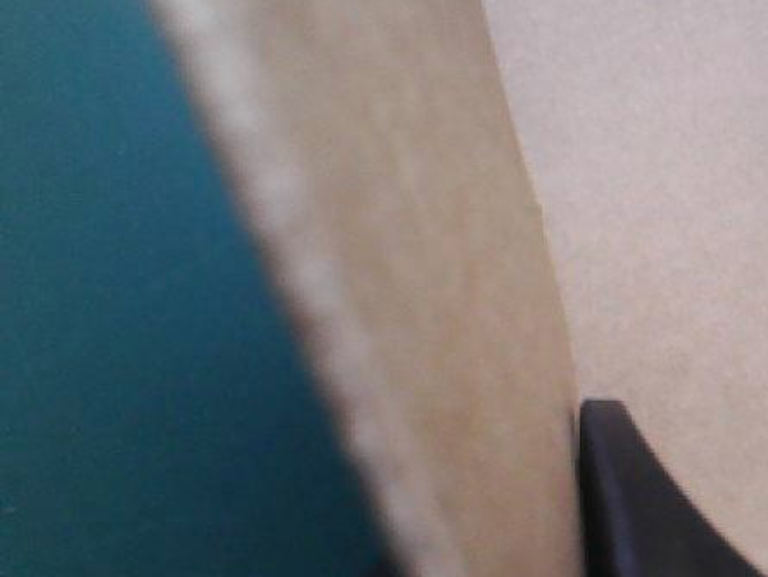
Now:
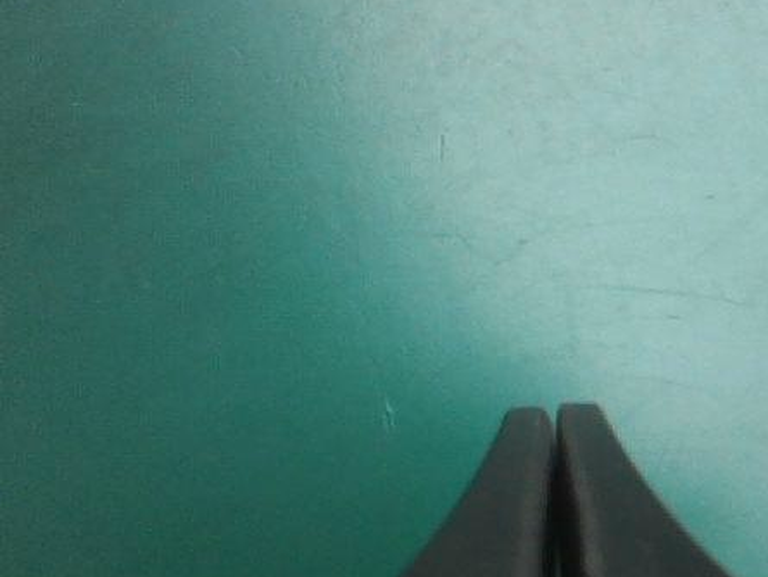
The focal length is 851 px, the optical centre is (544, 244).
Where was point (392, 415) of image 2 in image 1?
out of view
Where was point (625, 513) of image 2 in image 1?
on the gripper
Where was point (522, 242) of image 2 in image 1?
out of view
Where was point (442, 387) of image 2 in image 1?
out of view
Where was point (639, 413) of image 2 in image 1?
out of view
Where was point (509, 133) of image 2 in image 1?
out of view
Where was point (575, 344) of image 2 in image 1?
out of view
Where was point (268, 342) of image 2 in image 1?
out of view
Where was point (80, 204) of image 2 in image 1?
out of view
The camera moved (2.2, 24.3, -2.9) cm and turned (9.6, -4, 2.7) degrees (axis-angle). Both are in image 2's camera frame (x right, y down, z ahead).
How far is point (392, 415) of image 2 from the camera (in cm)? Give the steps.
Match in image 1: out of view, so can't triangulate
Depth ≈ 19.9 cm
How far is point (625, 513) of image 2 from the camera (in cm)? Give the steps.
Match in image 1: it moves with the camera, so can't triangulate
Depth ≈ 8.7 cm
